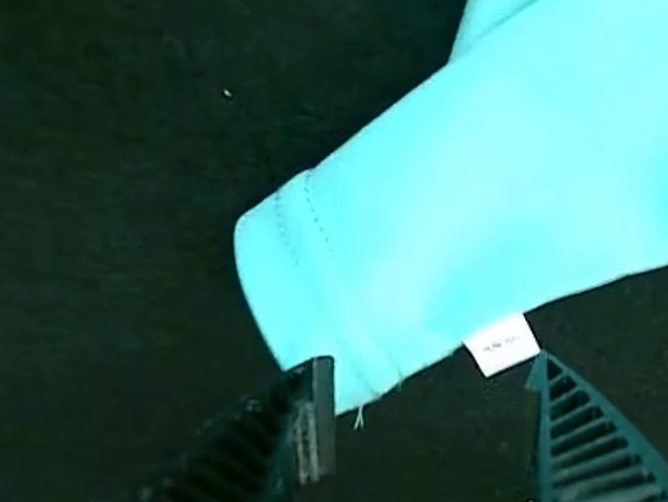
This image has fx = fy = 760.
What's nearer the camera in this picture, the spot at (442, 5) or the spot at (12, 501)?
Answer:
spot at (442, 5)
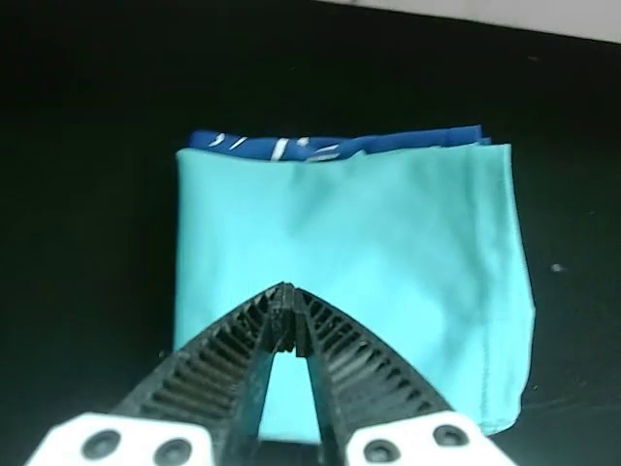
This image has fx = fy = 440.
What's nearer the camera in this picture, the spot at (154, 418) or the spot at (266, 20)?
Answer:
spot at (154, 418)
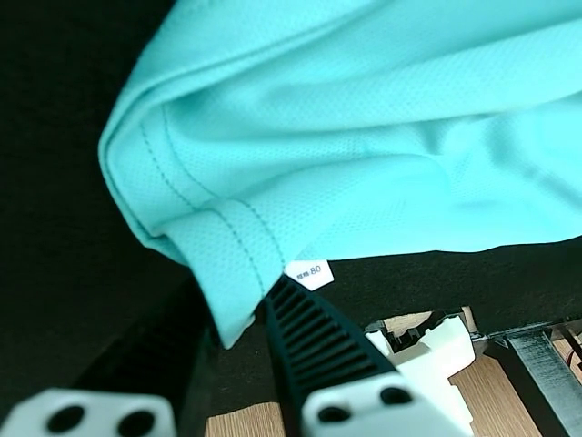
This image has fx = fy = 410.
What's nearer the camera in this picture, the spot at (20, 105) or the spot at (331, 391)?
Answer:
spot at (331, 391)
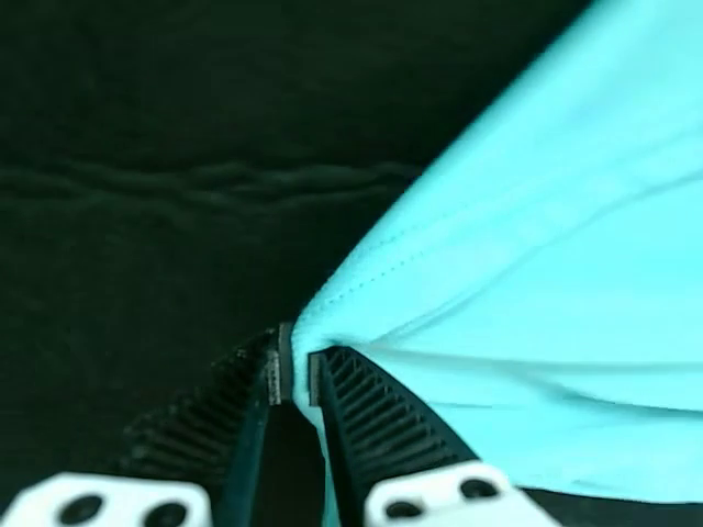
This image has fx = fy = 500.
What's nearer the camera in this picture, the spot at (579, 118) or the fabric at pixel (528, 296)?
Answer:
spot at (579, 118)
